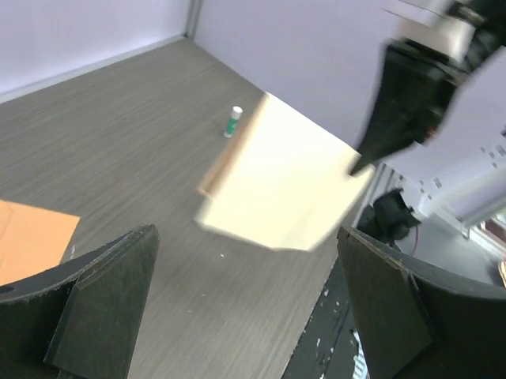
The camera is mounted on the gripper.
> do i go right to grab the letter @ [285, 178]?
Yes
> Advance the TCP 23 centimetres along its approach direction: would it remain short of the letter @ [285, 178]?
No
